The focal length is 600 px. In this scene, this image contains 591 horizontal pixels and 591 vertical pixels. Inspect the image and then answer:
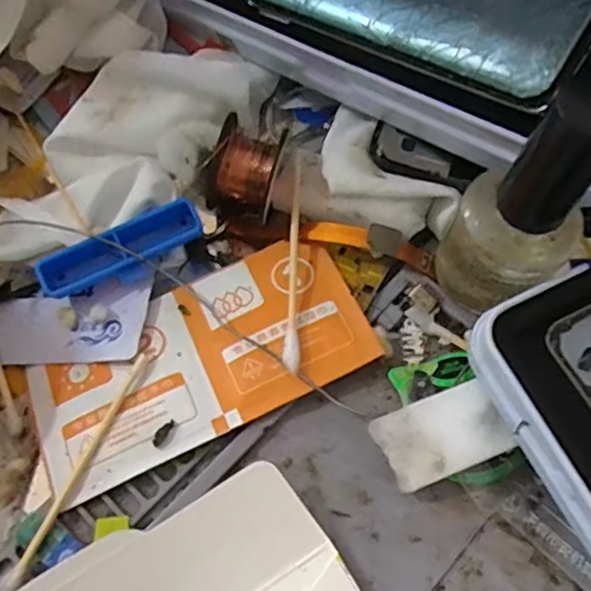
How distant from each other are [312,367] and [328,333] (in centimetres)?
1.2

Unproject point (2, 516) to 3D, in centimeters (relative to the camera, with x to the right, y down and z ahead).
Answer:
(-8.2, 6.2, 17.0)

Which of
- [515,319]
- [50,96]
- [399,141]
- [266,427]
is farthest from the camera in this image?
[50,96]

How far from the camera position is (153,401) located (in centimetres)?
17.5

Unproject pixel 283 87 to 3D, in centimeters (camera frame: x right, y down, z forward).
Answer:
(-0.4, -7.7, 22.6)

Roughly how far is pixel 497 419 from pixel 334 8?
0.419ft

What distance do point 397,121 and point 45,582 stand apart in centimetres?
16.5

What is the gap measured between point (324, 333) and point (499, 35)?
0.095 m

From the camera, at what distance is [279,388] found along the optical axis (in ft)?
0.565

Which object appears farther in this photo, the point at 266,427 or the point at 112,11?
the point at 112,11

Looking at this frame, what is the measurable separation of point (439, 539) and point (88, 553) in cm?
9.0

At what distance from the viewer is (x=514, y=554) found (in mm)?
158

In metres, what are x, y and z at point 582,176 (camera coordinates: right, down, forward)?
(0.063, -0.026, 0.132)

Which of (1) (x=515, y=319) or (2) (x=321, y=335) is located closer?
(1) (x=515, y=319)

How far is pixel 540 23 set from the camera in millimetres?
160

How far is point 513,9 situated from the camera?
163mm

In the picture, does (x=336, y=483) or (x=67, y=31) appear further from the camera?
(x=67, y=31)

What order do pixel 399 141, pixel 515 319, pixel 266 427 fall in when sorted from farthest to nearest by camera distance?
1. pixel 399 141
2. pixel 266 427
3. pixel 515 319

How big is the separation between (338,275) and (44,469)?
103 millimetres

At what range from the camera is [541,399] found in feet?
0.467

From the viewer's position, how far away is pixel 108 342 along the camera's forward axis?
185mm

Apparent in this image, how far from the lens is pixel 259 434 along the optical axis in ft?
0.563

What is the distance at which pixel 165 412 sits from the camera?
17.3cm
